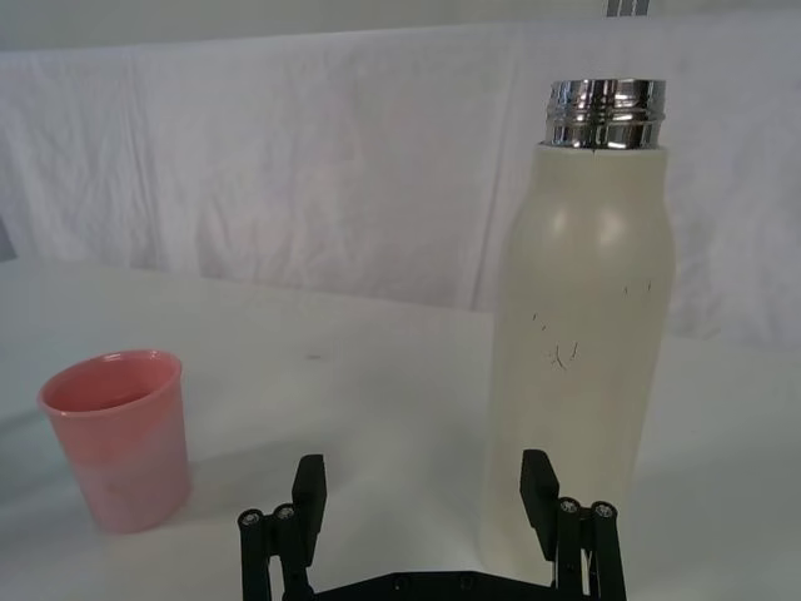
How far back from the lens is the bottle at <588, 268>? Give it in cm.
About 17.2 cm from the camera.
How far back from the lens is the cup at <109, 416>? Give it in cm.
About 23.6 cm from the camera.
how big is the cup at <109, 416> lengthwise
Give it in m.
0.099 m, roughly.
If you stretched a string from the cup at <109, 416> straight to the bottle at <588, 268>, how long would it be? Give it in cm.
Close to 22.6 cm.
